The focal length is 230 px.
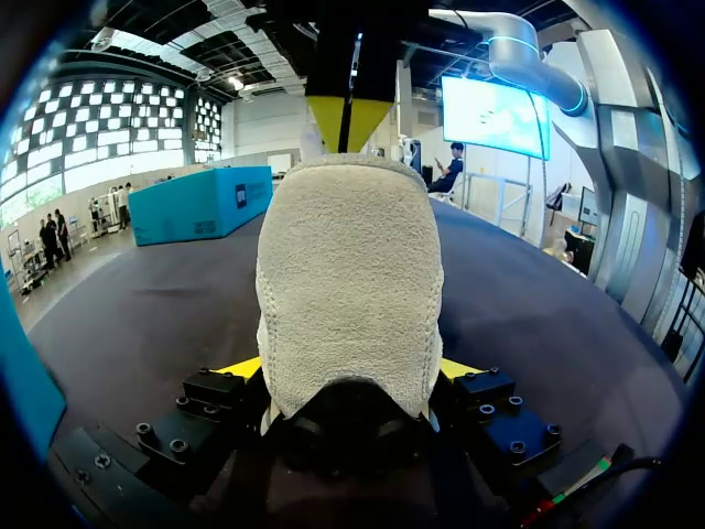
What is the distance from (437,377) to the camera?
0.256ft

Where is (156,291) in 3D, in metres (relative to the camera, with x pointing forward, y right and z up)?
(0.220, -0.247, -0.028)

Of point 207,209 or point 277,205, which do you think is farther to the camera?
point 207,209

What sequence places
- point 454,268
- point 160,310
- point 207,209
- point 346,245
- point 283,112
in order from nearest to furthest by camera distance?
point 346,245, point 160,310, point 454,268, point 207,209, point 283,112

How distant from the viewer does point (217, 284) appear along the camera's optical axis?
9.49 inches

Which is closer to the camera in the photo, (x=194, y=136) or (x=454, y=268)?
(x=454, y=268)

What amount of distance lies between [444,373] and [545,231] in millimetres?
3306

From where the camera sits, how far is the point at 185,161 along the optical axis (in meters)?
4.578

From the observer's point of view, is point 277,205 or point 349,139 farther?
point 349,139

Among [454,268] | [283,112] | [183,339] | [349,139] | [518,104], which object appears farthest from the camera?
[283,112]

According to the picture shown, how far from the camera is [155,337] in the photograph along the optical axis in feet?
0.488

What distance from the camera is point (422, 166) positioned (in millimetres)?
3821

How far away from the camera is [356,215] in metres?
0.065

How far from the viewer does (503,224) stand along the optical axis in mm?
2939

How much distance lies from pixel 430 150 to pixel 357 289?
17.002 feet

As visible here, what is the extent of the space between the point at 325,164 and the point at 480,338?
169 millimetres

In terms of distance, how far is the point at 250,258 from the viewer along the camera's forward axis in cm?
31.5

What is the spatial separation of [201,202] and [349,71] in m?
0.413

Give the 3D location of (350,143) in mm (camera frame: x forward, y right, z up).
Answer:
(106, 0, 64)

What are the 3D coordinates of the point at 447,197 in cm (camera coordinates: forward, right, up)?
(327.5, 150.1, 111.6)

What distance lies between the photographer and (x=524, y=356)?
13.5cm

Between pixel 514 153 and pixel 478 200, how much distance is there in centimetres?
126.8

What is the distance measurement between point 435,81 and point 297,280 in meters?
5.899
